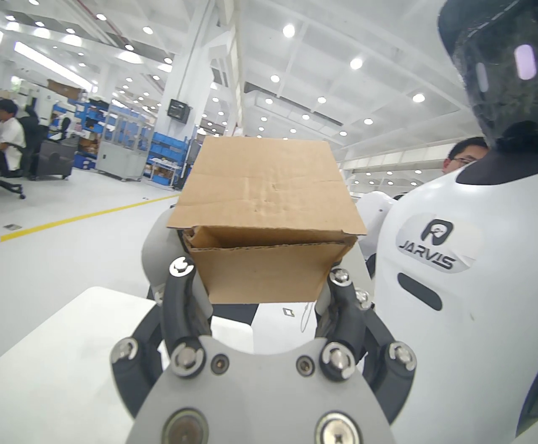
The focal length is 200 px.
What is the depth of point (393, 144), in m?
6.815
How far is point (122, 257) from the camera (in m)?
2.116
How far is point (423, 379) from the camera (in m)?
0.229
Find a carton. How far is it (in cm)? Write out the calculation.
Pixel: (265, 197)
Edges: (167, 221), (360, 218)
Size in pixels = √((360 − 167)² + (221 − 218)²) = 193 px
True size ≈ 8.0 cm
Depth = focal length × true size / size in pixels = 200 × 8.0 / 193 = 8.3 cm
